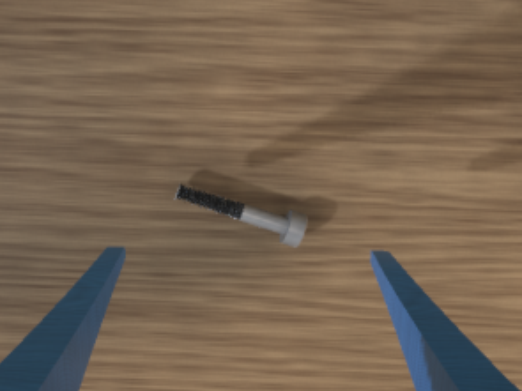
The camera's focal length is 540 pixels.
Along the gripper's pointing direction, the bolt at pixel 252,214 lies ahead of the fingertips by 0.025 m.
